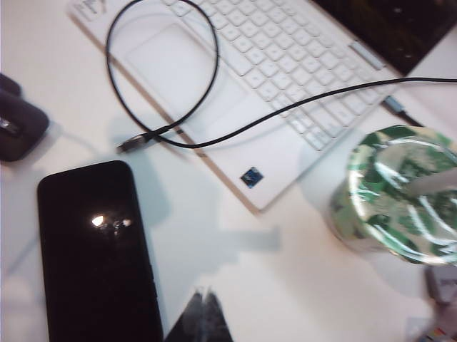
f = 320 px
1. Which half of the photo could be discarded by mistake without losing the black phone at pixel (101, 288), left or right?
right
2. If I'm looking into the lens and want the black phone moved next to the white laptop, do I move it to my right or left?
left
3. When laying out callouts, which side of the white laptop, left or right, is farther from the gripper?
right
